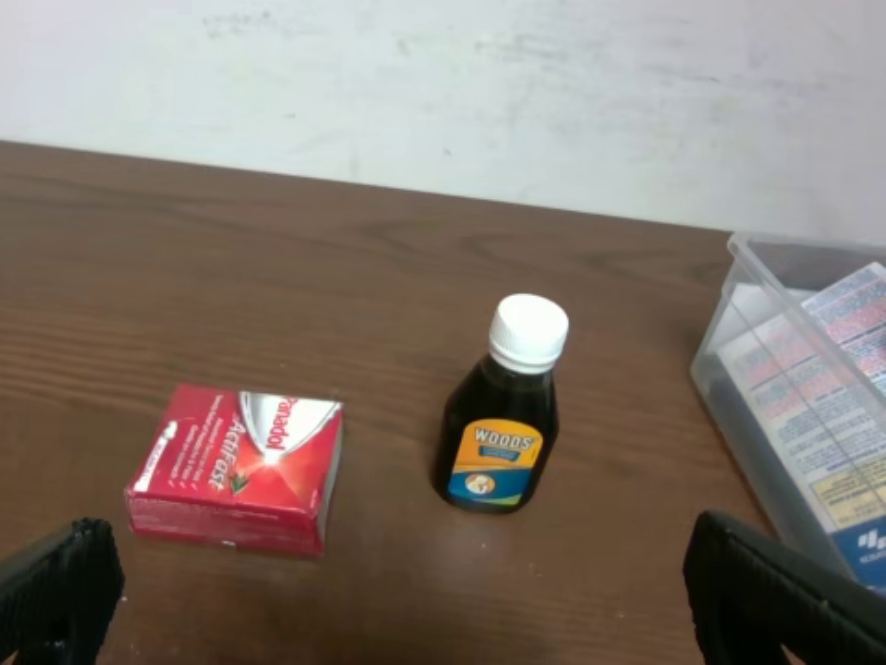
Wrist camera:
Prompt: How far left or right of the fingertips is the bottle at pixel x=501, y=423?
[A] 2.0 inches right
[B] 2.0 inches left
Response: A

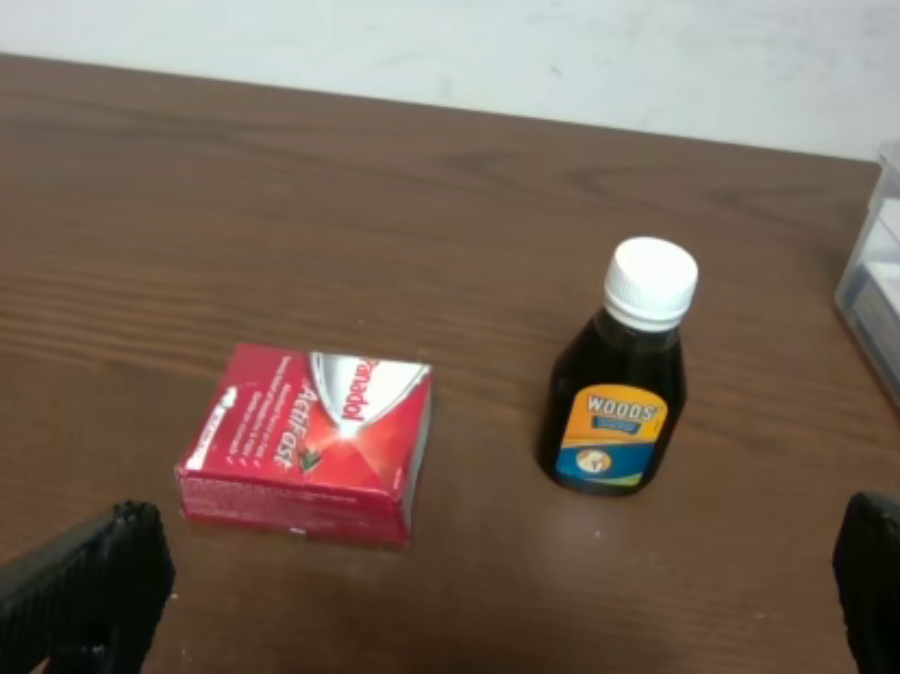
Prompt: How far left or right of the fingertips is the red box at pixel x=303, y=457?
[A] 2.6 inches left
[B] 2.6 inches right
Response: A

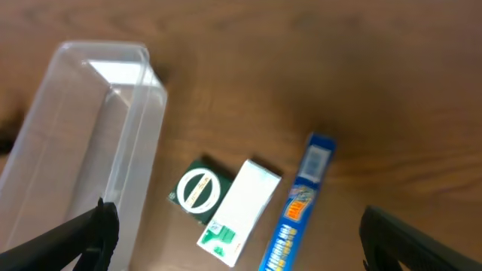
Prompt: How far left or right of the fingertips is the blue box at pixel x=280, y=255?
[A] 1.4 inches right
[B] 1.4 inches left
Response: A

